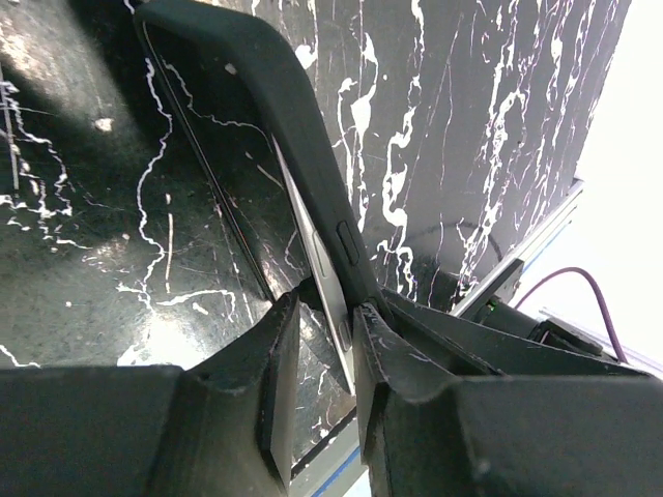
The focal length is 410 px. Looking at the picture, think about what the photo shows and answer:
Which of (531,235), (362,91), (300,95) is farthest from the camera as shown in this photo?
(531,235)

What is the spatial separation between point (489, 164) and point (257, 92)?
295 mm

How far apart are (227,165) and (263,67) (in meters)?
0.064

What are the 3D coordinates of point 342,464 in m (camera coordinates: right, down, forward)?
(0.009, 0.203, 0.385)

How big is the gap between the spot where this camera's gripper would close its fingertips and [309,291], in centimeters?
0.8

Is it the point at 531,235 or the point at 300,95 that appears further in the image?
the point at 531,235

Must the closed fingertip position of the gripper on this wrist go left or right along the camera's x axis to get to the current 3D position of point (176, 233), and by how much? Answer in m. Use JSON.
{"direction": "left", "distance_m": 0.060}

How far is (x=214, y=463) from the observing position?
46 mm

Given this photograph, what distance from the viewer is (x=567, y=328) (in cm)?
42.4

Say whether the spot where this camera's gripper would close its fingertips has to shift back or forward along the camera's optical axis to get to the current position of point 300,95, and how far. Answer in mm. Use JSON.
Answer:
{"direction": "back", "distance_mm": 53}

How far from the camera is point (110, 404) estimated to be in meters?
0.032

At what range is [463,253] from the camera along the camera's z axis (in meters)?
0.384

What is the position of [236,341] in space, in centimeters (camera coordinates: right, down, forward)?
(-2.3, 2.1, 9.7)

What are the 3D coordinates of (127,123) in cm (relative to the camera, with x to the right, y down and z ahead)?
(-6.6, -4.2, 12.9)

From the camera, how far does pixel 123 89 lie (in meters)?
0.125

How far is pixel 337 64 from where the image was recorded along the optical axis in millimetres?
181

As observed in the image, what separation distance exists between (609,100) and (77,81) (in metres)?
0.619

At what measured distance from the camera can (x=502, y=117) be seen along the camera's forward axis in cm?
32.3

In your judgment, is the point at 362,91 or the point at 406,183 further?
the point at 406,183

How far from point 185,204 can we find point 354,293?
7.6 centimetres

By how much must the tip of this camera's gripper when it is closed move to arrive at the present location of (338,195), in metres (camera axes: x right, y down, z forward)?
(0.003, -0.035, -0.039)

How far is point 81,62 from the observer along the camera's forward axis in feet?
0.375

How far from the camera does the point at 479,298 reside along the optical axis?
0.470 m

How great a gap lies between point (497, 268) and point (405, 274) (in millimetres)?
220

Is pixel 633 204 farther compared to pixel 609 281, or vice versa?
pixel 609 281

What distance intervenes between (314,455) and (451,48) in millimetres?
318

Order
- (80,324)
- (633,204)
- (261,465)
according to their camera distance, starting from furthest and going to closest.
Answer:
(633,204), (80,324), (261,465)
